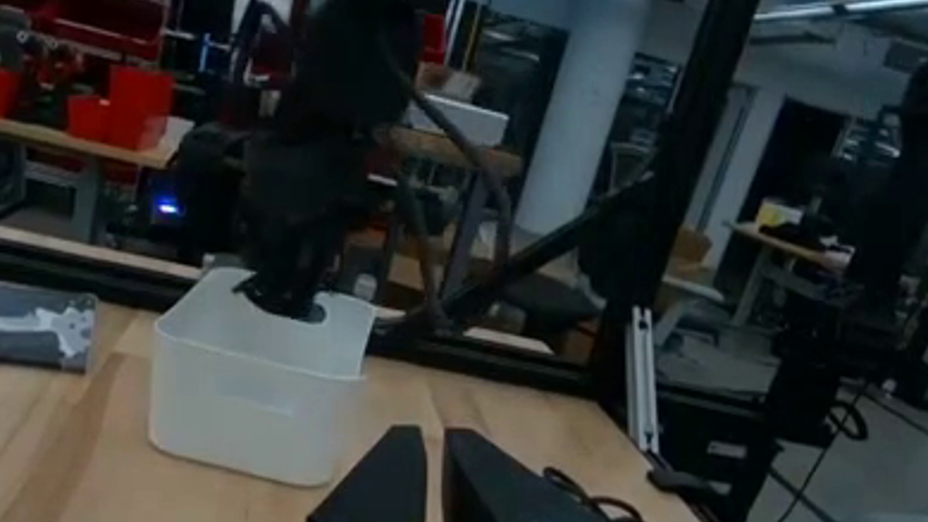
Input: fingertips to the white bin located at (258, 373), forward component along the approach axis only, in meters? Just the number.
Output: 0.357
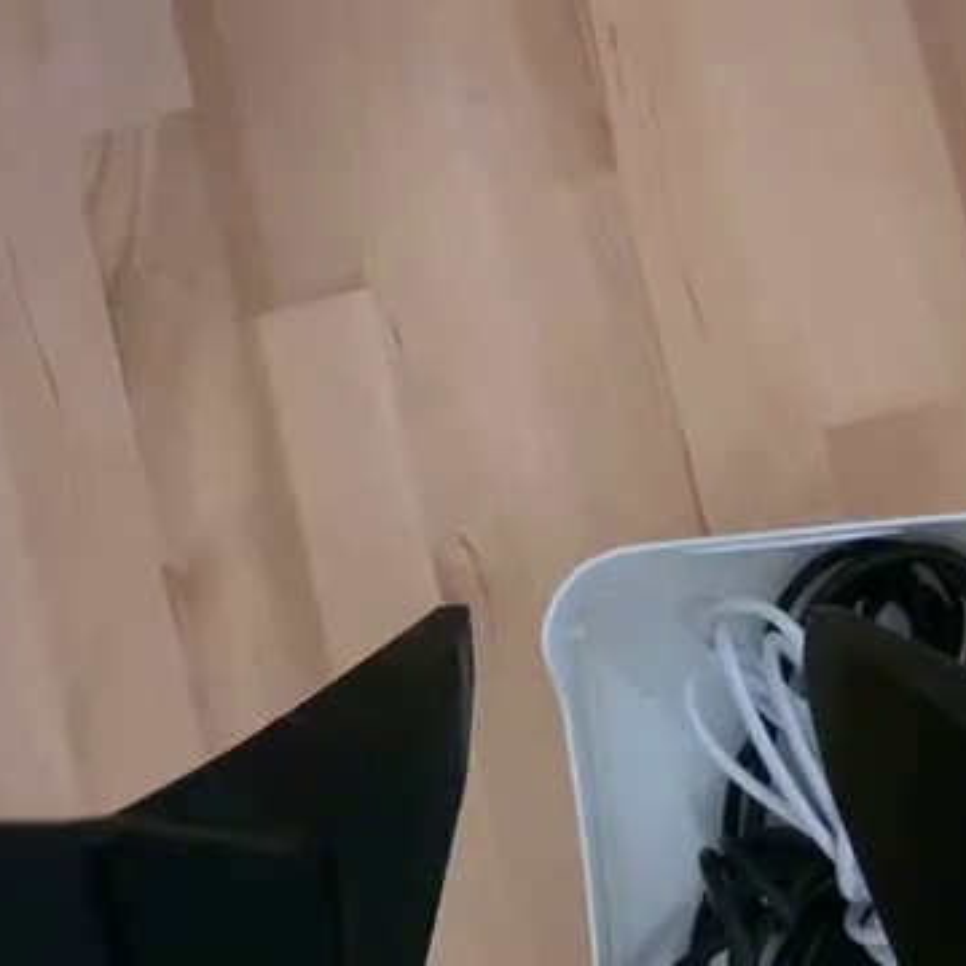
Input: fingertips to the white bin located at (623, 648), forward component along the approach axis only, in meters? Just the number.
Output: 0.155
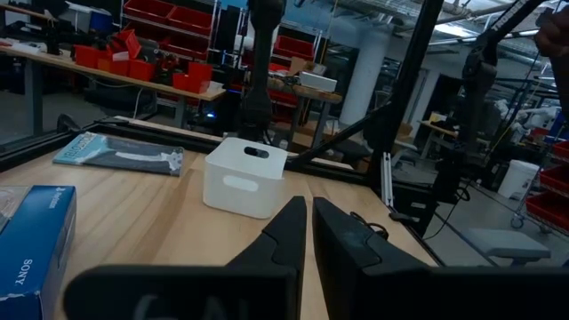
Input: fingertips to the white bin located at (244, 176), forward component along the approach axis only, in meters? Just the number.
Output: 0.373
